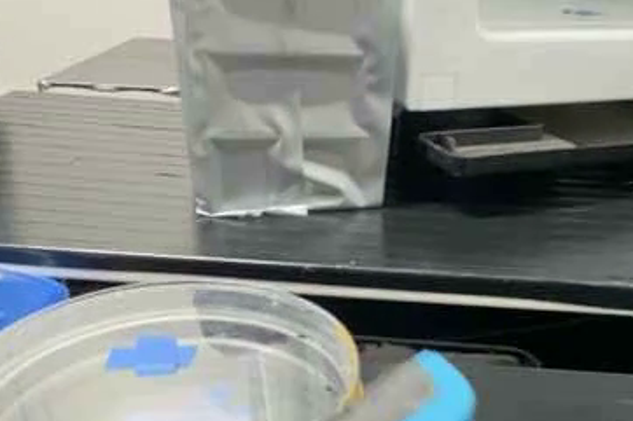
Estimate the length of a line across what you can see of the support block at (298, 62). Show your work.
Actual size ≈ 9.4 cm
Edges: (179, 72), (400, 55)
Apparent size = sqrt((400 - 179)^2 + (72 - 55)^2) = 222 px
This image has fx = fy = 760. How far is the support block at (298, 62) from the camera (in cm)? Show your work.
Depth = focal length * actual size / apparent size = 760 * 9.4 / 222 = 32.2 cm
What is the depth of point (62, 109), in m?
0.503
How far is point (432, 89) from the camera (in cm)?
36.1
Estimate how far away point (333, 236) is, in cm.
33.0
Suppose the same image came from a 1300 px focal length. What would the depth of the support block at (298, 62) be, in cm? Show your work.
Depth = focal length * actual size / apparent size = 1300 * 9.4 / 222 = 55.0 cm
